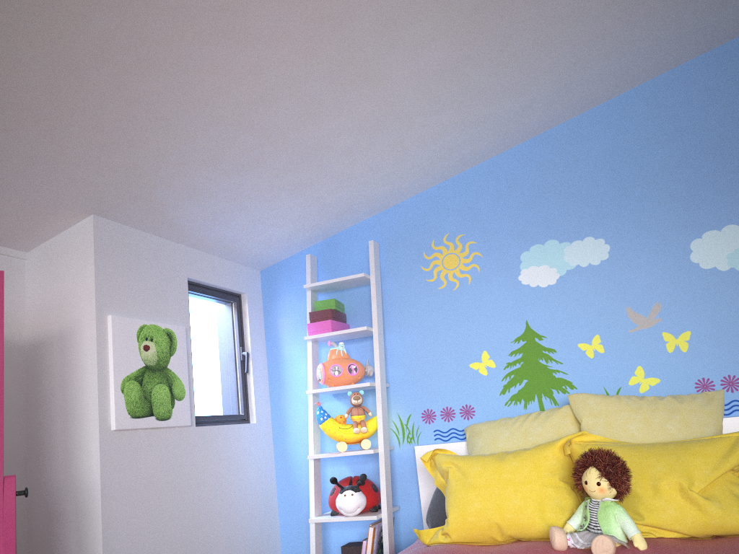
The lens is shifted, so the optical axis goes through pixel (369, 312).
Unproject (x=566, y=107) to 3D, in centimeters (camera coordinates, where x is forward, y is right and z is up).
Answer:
(291, 90, 93)

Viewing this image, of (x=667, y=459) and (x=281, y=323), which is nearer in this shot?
(x=667, y=459)

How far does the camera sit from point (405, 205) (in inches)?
130

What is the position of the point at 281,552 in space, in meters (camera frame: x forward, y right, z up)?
(3.33, -0.46, -1.26)

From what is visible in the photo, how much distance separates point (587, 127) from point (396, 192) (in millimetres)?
949

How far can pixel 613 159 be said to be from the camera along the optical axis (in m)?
2.94

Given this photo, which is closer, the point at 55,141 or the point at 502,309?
the point at 55,141

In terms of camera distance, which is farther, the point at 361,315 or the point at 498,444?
the point at 361,315

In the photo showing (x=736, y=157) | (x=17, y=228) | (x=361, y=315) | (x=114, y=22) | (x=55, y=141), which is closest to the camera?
(x=114, y=22)

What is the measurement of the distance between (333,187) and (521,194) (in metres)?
0.91

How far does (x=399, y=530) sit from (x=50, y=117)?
231cm

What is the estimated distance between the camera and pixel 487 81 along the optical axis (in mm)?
2493

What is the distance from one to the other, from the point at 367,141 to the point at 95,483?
1684 mm

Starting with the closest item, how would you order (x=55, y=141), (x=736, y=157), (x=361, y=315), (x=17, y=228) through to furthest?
(x=55, y=141), (x=17, y=228), (x=736, y=157), (x=361, y=315)

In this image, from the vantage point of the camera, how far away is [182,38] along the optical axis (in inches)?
70.4

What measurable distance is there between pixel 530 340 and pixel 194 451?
1608 millimetres

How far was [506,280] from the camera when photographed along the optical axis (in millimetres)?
3056

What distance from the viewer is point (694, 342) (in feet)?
8.91

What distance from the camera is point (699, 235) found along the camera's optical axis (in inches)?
109

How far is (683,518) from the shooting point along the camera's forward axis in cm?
199

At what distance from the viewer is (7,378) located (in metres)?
2.45

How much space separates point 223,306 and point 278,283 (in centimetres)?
36

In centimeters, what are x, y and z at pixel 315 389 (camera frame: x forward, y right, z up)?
(308, -26, -37)
